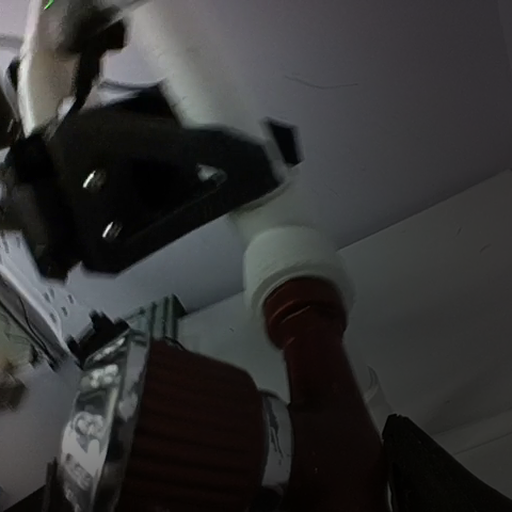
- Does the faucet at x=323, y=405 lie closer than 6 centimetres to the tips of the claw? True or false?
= true
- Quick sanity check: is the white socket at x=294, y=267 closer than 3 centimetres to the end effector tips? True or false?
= false
